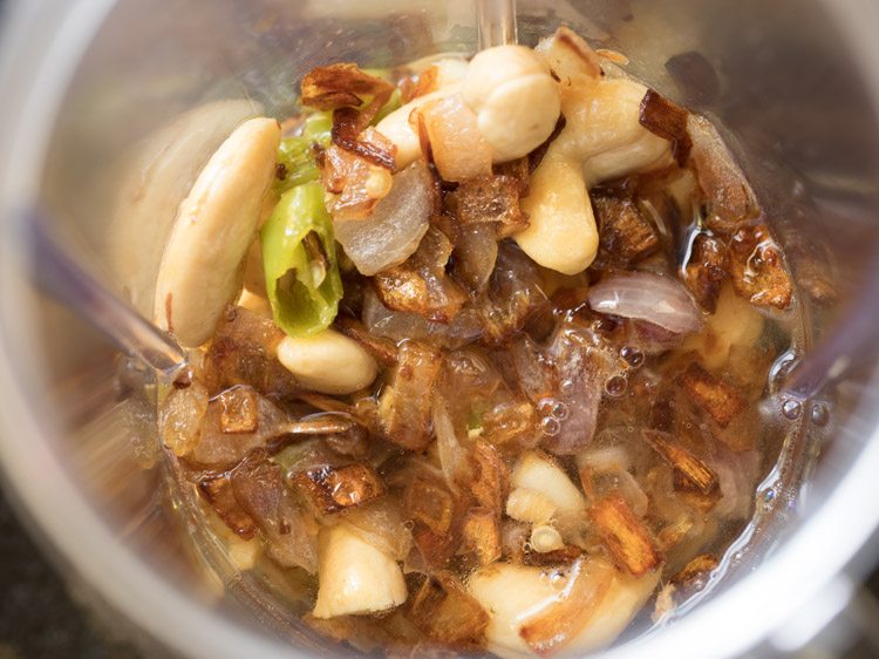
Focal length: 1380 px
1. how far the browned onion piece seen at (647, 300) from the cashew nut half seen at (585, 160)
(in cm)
Straight line: 1.7 cm.
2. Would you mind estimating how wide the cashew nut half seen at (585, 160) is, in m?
0.013 m
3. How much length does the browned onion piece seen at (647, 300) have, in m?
0.013 m.
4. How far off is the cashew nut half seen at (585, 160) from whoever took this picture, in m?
It's 0.152 m away.
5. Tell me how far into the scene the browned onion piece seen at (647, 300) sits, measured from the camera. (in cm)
That's 15.4 cm.
